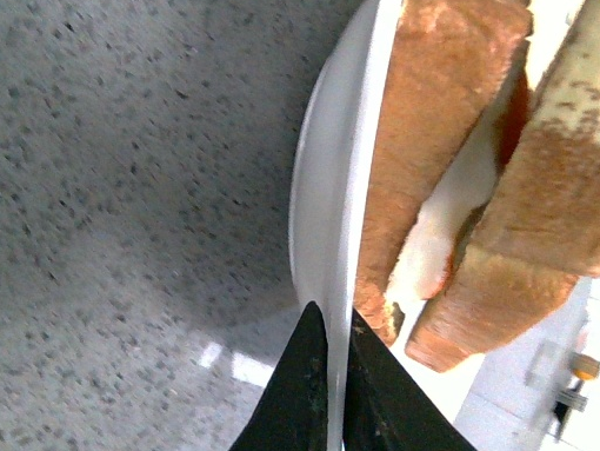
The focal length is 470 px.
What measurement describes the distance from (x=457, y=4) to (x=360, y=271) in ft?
0.202

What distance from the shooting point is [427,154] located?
0.330ft

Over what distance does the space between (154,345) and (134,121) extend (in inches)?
2.55

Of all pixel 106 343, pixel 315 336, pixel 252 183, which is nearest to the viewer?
pixel 315 336

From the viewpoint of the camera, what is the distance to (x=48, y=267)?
104mm

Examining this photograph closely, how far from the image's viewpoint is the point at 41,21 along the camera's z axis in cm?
9.0

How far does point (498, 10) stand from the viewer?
0.294 ft

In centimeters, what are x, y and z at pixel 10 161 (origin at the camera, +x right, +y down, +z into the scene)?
(-5.9, -1.3, 9.2)

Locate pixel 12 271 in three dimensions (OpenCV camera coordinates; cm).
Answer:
(-6.2, 1.0, 9.8)

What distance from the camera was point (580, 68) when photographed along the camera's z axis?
0.279ft

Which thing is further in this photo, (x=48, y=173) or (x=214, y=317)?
(x=214, y=317)

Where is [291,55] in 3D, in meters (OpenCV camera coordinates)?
(-0.003, -0.051, 0.142)

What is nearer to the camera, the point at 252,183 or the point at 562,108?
the point at 562,108

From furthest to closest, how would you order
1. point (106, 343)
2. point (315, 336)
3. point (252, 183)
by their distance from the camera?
1. point (252, 183)
2. point (106, 343)
3. point (315, 336)

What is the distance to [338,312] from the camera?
3.19 inches

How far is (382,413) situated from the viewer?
0.069 m

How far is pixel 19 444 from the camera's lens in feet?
0.366

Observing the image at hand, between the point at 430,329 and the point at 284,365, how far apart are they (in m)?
0.078

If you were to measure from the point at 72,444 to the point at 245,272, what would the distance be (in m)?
0.069

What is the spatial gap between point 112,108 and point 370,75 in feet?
0.203

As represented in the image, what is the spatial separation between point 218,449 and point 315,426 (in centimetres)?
12.3

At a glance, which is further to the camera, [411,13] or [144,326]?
[144,326]

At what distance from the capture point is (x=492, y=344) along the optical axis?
0.132 meters
